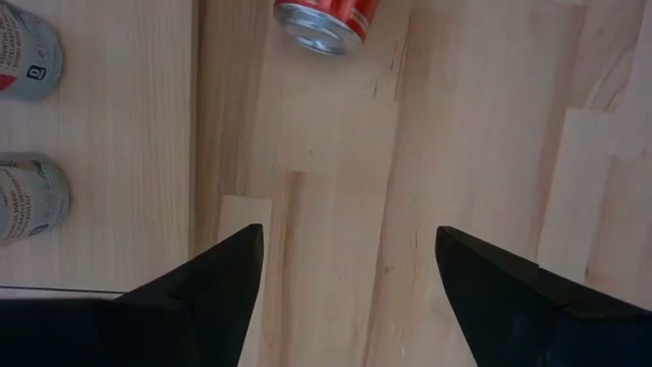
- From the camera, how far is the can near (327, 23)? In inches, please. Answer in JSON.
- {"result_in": 8.1}
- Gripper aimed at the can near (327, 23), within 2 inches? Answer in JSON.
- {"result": false}
